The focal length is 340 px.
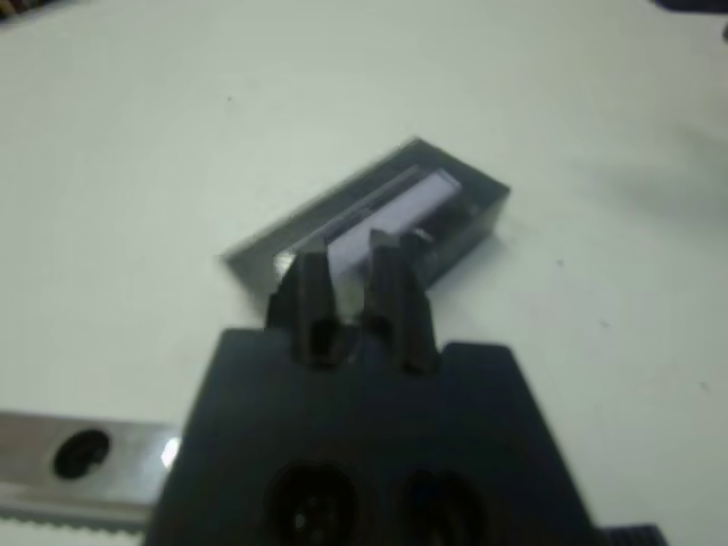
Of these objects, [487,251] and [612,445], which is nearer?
[612,445]

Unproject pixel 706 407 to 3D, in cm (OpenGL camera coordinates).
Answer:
(12.5, -4.6, -11.1)

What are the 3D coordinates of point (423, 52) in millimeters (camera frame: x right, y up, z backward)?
(67, 187, -281)

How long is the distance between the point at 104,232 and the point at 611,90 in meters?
0.342

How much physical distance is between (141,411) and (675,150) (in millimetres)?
307

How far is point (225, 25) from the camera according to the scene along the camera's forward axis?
335mm

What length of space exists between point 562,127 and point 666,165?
0.060 metres

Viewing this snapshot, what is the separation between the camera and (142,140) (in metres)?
0.222

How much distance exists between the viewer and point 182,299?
146mm

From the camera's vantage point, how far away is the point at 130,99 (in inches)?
10.04

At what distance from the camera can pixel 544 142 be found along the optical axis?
0.203m

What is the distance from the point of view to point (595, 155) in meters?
0.195

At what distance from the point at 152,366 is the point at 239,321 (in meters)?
0.035

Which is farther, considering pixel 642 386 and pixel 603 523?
pixel 642 386

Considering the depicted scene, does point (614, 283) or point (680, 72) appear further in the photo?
point (680, 72)

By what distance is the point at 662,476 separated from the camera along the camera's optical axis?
0.100m

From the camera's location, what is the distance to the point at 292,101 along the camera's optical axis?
24.3 centimetres
